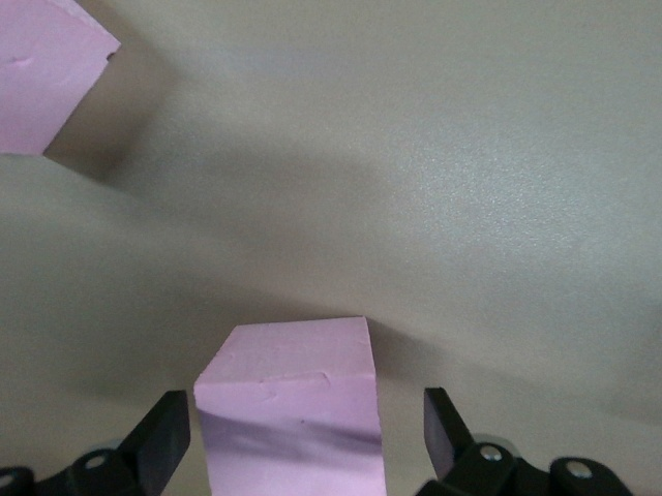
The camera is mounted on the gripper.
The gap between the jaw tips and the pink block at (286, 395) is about 3.2 cm.
